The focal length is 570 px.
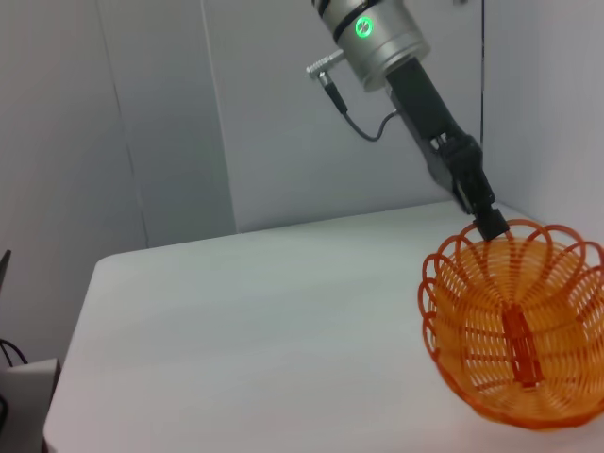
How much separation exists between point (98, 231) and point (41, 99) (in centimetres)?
27.8

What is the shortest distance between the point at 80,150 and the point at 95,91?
0.394 ft

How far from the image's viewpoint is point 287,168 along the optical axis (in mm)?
836

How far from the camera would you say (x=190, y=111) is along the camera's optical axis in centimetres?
111.7

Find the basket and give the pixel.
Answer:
[514,326]

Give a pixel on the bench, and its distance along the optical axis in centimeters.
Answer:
(263, 321), 58.5 centimeters

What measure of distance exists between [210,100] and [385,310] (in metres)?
0.683

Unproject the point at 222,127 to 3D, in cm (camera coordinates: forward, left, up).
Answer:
(80.1, 12.0, 14.0)

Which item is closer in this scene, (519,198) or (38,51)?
(519,198)

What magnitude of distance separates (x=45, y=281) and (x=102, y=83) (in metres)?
0.435

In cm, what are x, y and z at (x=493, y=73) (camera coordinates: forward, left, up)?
(80.2, -25.7, 21.6)

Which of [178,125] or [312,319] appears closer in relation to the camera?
[312,319]

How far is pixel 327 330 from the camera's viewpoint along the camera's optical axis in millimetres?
554

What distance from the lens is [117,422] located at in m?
0.451

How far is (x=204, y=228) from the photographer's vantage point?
1211 millimetres

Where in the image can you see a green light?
[363,26]

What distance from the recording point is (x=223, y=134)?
805mm

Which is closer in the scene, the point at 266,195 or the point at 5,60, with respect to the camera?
the point at 266,195

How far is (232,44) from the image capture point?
760mm

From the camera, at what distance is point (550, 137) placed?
2.323 ft
